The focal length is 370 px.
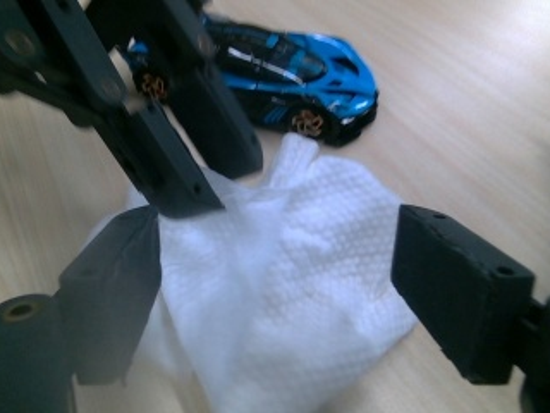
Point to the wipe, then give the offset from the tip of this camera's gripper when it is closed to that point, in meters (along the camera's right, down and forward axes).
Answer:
(286,265), offset (0.004, 0.013, 0.011)

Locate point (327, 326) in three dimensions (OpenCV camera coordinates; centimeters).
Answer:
(1.5, 3.6, 11.3)

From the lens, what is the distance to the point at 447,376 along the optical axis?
0.136 metres

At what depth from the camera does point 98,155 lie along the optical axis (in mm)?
190

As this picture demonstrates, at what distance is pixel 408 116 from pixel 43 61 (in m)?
0.190

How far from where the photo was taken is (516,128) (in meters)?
0.221

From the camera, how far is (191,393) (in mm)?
126

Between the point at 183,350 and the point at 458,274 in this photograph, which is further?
the point at 183,350

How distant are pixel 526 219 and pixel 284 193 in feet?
0.394

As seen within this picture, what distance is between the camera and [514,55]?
0.883 ft

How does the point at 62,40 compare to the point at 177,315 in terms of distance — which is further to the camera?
the point at 177,315

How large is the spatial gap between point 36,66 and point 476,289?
0.355ft

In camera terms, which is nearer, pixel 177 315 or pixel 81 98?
pixel 81 98

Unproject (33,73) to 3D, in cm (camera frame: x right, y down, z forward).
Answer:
(-6.1, -3.4, 8.9)

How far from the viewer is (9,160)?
0.604 feet

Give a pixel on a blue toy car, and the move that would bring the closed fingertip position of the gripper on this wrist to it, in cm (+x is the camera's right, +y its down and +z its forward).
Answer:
(294, 73), offset (1.1, -7.8, 8.9)

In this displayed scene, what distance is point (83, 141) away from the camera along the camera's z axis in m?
0.195

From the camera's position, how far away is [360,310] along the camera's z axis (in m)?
0.124

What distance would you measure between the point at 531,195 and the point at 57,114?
257 millimetres
